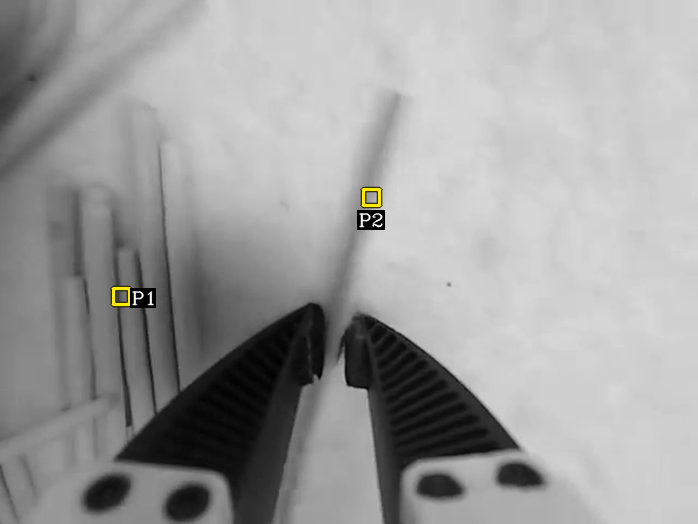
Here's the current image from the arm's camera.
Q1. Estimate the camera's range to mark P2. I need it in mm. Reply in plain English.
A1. Maybe 124 mm.

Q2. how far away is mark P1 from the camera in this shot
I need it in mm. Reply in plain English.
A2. It's 138 mm away.

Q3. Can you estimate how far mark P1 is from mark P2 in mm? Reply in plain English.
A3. Looks like 75 mm.

